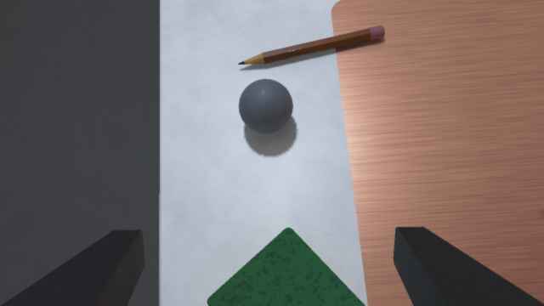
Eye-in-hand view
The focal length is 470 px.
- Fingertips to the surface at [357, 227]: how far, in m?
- That's about 0.235 m.
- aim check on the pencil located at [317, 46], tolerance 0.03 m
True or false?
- false
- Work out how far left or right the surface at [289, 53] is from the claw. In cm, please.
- It comes to 1.9 cm right.
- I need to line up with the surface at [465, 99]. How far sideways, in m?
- 0.161 m right to line up with the surface at [465, 99].
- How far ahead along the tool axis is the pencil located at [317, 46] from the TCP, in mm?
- Around 304 mm to go.
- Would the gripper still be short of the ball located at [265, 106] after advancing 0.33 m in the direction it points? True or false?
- false
